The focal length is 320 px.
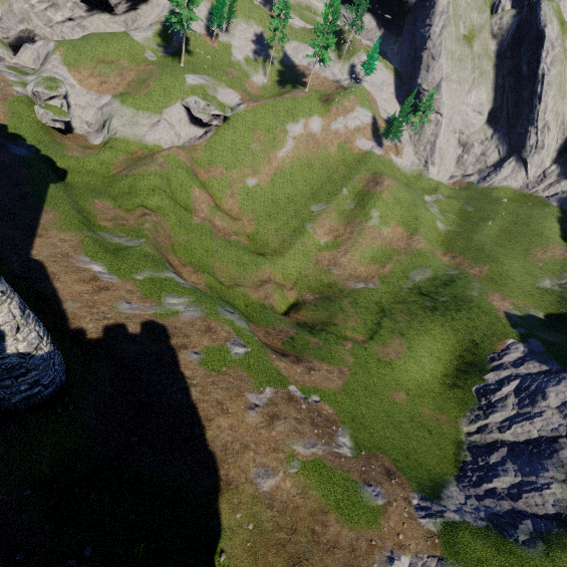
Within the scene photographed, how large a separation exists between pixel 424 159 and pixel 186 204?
163 feet

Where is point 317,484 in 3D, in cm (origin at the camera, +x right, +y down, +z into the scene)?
(200, 1179, 1846)

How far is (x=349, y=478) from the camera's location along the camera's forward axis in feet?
64.5

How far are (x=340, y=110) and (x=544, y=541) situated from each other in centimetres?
6458

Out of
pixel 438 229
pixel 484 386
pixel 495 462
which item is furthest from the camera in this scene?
pixel 438 229

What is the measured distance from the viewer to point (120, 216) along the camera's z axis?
3600 centimetres

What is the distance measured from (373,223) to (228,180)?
23.8 m

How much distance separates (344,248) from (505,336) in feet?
75.8

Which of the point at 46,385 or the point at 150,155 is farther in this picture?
the point at 150,155

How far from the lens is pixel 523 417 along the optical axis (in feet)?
94.7

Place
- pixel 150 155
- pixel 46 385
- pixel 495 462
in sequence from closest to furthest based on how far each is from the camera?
pixel 46 385 → pixel 495 462 → pixel 150 155

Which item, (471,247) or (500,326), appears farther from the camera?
(471,247)

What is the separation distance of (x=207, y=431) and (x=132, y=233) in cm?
2345

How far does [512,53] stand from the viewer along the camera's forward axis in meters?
65.8

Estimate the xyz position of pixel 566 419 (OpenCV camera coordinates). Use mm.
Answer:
(24366, 11780, 27393)

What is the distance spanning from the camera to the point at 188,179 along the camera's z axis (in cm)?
4552

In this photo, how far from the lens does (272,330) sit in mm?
34186

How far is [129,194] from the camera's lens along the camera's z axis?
39.3 metres

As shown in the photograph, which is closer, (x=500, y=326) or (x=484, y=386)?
(x=484, y=386)

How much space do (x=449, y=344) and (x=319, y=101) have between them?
4917cm

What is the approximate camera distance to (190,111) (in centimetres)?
5182

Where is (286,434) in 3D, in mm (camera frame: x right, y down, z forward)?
(191, 9788, 20525)

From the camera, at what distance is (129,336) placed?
2258 cm
